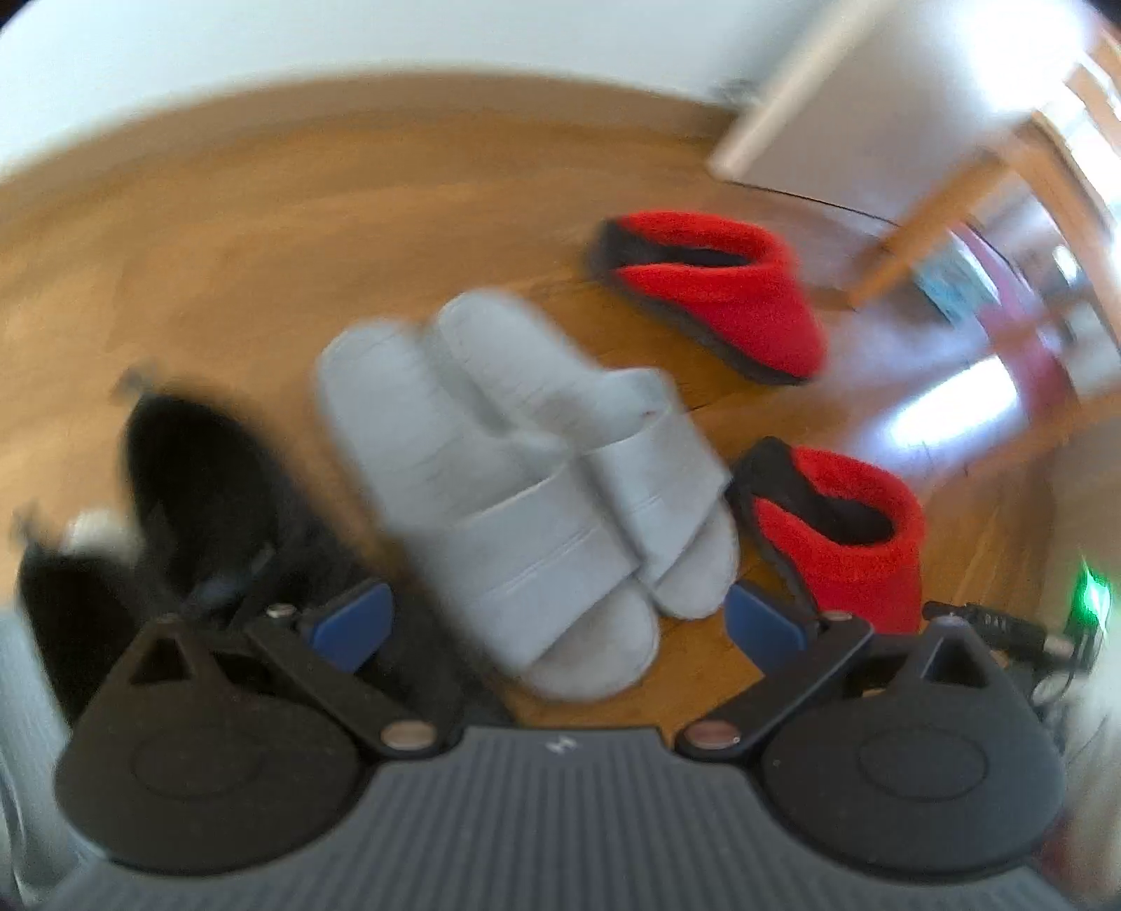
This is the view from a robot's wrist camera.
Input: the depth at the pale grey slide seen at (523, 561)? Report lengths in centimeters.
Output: Depth: 23.5cm.
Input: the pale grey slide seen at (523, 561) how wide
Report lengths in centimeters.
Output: 9.7cm, roughly.
